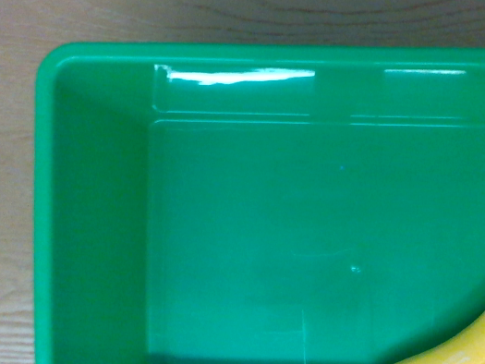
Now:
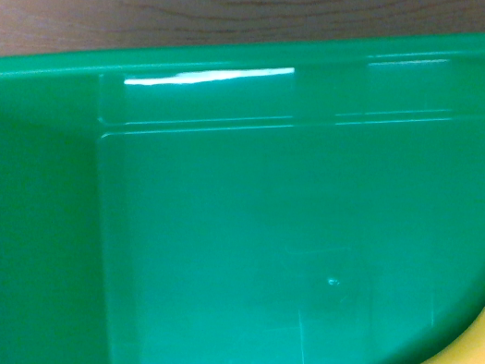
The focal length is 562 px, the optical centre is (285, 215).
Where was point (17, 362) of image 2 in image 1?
[75, 315]
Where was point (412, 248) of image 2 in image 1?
[430, 242]
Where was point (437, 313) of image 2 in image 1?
[449, 304]
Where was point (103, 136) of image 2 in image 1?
[155, 122]
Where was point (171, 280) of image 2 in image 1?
[206, 257]
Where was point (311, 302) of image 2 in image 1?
[334, 286]
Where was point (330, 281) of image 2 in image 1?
[352, 268]
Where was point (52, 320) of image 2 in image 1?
[104, 282]
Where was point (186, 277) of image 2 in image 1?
[220, 256]
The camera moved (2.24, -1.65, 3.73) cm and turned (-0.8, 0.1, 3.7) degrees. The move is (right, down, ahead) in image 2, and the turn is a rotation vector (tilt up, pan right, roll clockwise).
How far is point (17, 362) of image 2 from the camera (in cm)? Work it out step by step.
In image 1: (75, 315)
Lens distortion: small
Corrected for the turn = (75, 315) rotated by (0.8, -0.1, -3.7) degrees = (81, 320)
Disparity in x = 81 − 17 = 64 px
Pixels from centre = 81 − 285 = -204 px
Depth = (focal length × move right − pixels from centre × move ahead) ÷ disparity = (562 × 2.24 − (-204) × 3.73) ÷ 64 = (1258.88 − (-760.92)) ÷ 64 = 2019.8 ÷ 64 = 31.6 cm
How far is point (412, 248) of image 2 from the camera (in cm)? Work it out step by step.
In image 1: (430, 242)
Lens distortion: small
Corrected for the turn = (430, 242) rotated by (0.8, -0.1, -3.7) degrees = (430, 225)
Disparity in y = 225 − 248 = -23 px
Pixels from centre = 225 − 215 = 10 px
Depth = (focal length × move down − pixels from centre × move ahead) ÷ disparity = (562 × (-1.65) − 10 × 3.73) ÷ (-23) = (-927.3 − 37.3) ÷ (-23) = -964.6 ÷ (-23) = 41.9 cm
